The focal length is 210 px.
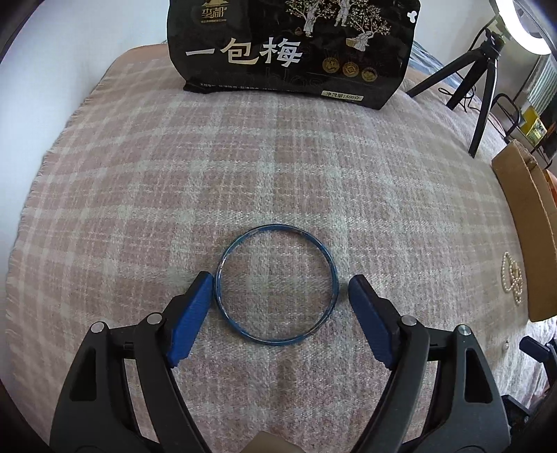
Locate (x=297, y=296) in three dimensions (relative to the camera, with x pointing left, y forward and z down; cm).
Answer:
(-1.0, 11.3, 4.2)

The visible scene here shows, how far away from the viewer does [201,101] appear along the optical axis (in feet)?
0.593

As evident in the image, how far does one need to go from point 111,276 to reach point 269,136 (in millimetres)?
156

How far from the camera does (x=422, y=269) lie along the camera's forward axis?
0.125m

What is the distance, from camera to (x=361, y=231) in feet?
0.439

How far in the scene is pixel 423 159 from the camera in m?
0.173

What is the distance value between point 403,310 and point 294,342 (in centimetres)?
7.3

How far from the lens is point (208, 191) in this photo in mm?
136

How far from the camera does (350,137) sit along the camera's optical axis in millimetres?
172

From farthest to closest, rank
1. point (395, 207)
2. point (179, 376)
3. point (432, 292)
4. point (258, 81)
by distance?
point (258, 81) → point (395, 207) → point (432, 292) → point (179, 376)

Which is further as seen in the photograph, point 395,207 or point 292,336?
point 395,207

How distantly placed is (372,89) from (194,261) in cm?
22.4

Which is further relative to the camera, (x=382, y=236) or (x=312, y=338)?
(x=382, y=236)

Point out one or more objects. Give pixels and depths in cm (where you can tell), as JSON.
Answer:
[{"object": "thin blue bangle", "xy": [223, 265]}, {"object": "black snack bag", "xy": [289, 49], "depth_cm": 15.3}, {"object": "pink plaid blanket", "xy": [209, 167], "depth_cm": 14.4}]

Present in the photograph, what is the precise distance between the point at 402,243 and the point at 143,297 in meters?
0.171

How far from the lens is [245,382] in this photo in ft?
0.293

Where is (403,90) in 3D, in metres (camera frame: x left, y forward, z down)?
(-0.191, 0.244, -0.198)

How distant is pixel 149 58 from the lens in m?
0.232
